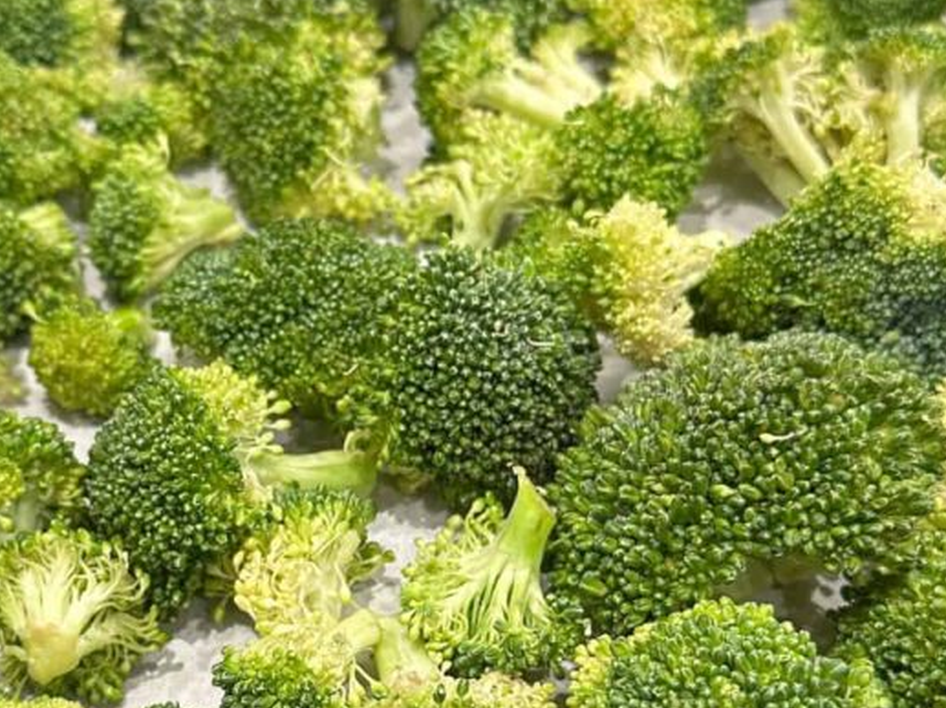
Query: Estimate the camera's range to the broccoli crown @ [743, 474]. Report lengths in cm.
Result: 33.8 cm.
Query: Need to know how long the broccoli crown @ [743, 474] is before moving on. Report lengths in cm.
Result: 7.0 cm.
